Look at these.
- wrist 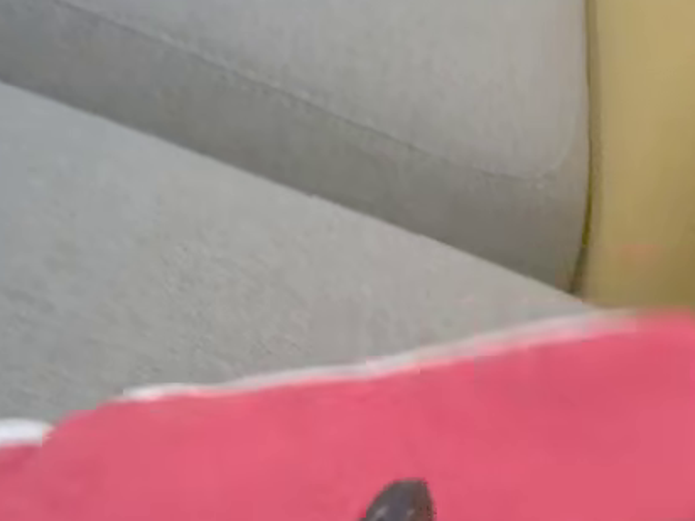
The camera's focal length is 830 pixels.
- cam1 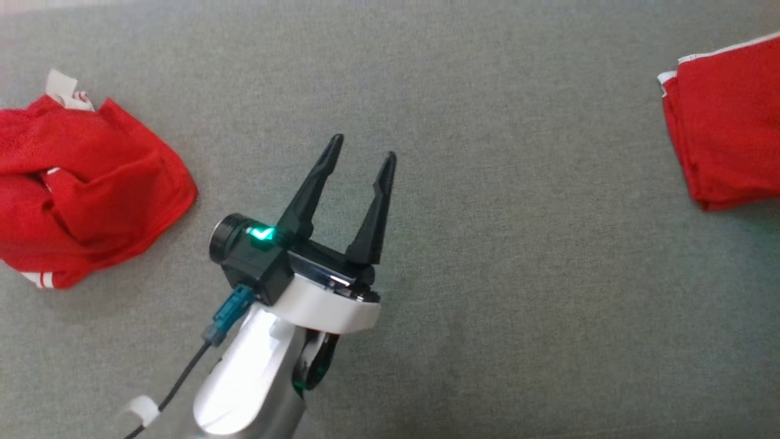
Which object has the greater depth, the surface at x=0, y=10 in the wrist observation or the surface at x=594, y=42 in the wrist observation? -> the surface at x=594, y=42 in the wrist observation
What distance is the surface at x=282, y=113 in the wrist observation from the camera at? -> 18.4 inches
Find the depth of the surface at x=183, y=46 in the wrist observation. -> 18.4 inches
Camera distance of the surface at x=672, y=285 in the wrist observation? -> 17.7 inches
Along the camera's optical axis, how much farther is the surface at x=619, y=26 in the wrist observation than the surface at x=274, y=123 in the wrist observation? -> 6.5 inches
